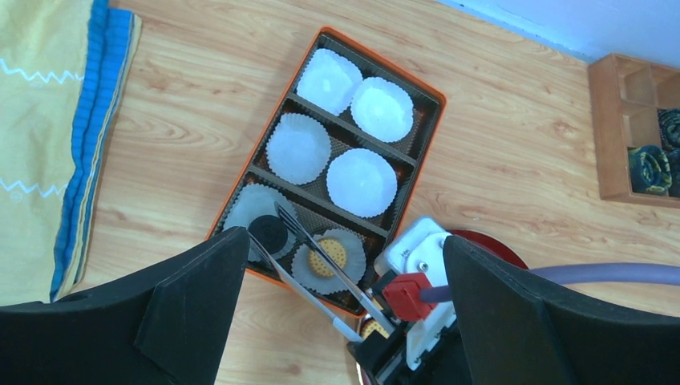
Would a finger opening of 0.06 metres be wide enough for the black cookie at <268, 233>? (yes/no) Yes.
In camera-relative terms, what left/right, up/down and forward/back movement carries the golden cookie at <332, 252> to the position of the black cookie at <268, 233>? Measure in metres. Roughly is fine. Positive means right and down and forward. (-0.08, -0.03, -0.02)
